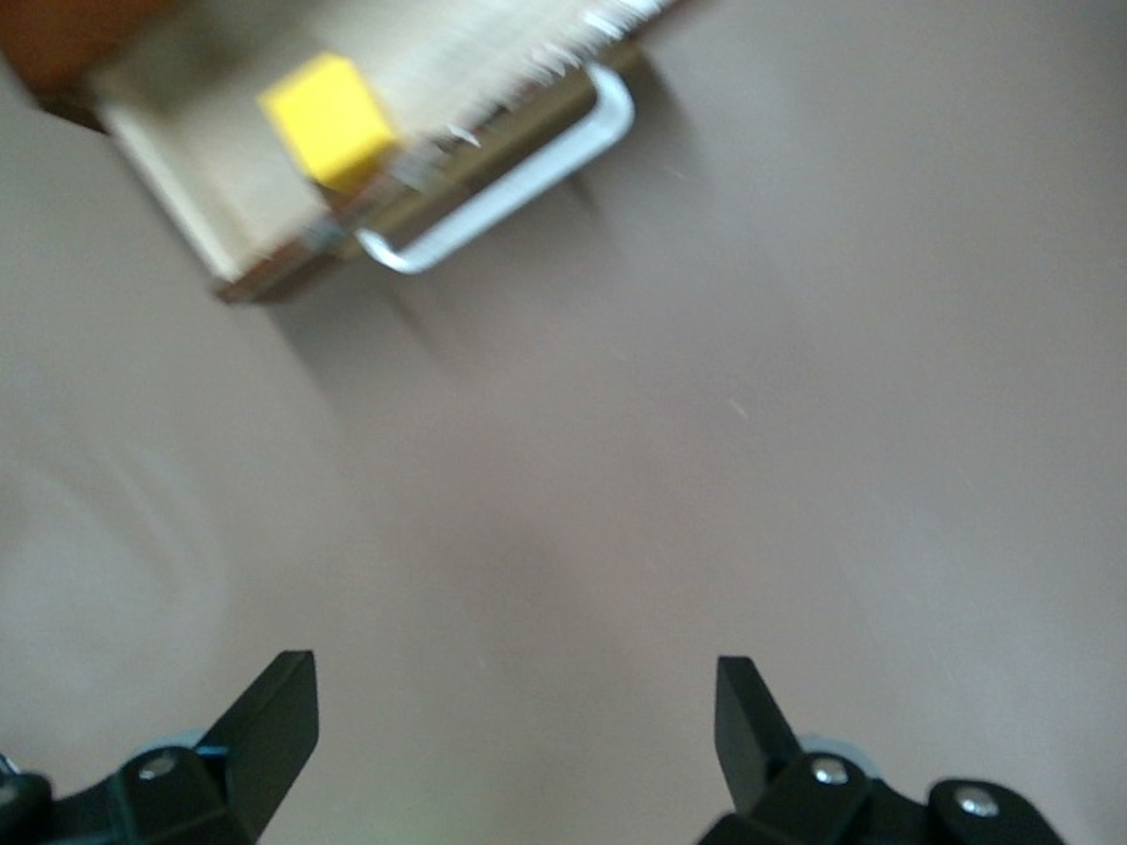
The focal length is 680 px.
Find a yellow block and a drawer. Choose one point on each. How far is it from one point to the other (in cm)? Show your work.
Yellow block: pixel (323, 110), depth ≈ 36.0 cm
Drawer: pixel (502, 95), depth ≈ 34.4 cm
Offset in the image plane ≈ 9.7 cm
Depth offset = 36.0 − 34.4 = 1.6 cm
Straight-line distance = √(offset in the image plane² + depth offset²) = √(9.7² + 1.6²) = 9.8 cm
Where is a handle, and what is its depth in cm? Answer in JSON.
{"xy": [608, 122], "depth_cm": 36.7}
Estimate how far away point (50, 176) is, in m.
0.554
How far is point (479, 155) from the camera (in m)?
0.372
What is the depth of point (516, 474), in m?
0.567
